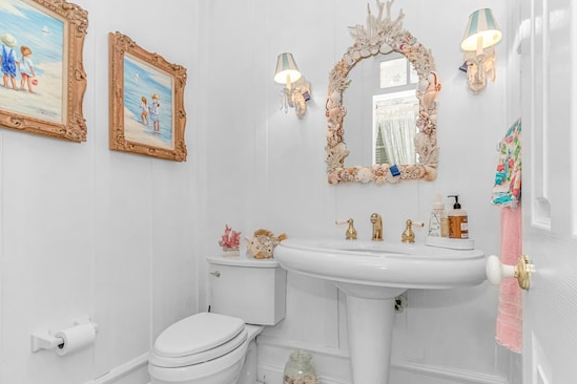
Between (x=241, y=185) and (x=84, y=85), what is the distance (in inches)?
36.5

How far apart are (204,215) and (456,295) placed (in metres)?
1.44

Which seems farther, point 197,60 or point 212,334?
point 197,60

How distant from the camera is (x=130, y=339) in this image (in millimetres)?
1595

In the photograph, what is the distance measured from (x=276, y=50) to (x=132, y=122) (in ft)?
2.95

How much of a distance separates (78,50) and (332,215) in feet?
4.49

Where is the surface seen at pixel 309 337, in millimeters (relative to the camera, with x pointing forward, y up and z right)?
(1841, -803, 115)

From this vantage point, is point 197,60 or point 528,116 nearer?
point 528,116

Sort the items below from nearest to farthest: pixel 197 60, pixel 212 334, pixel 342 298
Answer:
1. pixel 212 334
2. pixel 342 298
3. pixel 197 60

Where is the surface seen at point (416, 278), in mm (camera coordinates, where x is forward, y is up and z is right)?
(1078, -277, 408)

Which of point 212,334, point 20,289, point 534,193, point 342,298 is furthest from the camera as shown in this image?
point 342,298

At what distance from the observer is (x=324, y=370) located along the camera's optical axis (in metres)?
1.80

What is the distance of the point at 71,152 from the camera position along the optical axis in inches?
54.1

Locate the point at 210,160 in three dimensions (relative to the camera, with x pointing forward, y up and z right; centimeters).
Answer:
(211, 20, -49)

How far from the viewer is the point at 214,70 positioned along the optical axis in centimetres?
212

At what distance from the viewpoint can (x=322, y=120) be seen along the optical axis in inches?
72.8

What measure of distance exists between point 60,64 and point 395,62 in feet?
4.86

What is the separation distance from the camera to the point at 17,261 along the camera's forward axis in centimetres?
117

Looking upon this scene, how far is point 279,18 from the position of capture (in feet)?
6.46

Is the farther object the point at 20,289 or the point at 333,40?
the point at 333,40

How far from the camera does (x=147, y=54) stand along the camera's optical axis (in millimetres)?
1741

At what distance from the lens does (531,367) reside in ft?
1.78

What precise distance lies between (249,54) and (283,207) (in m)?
0.94
